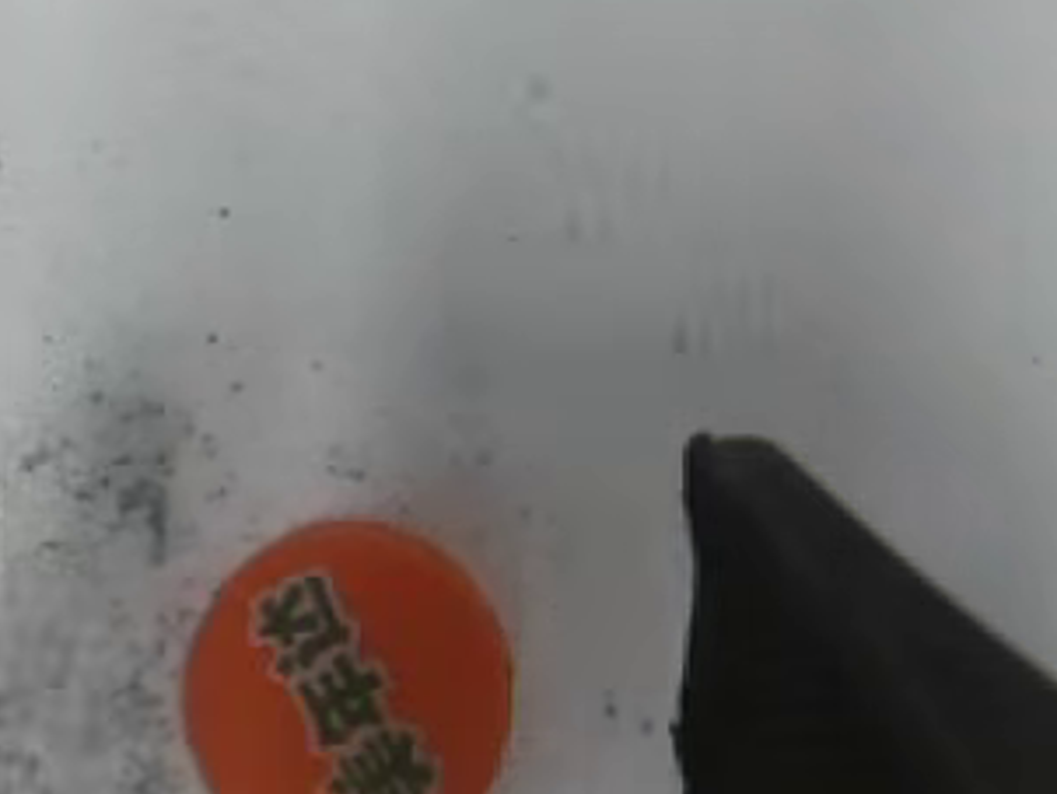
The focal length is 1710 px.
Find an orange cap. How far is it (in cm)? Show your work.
Location: (351, 655)
Edge pixels: (187, 694), (509, 694)
Size in pixels = 509 − 187 = 322 px
Physical size ≈ 2.8 cm
Distance = focal length × physical size / size in pixels = 1710 × 2.8 / 322 = 14.9 cm
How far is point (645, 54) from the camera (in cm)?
16.4
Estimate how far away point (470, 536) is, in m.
0.159
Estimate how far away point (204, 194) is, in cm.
16.6
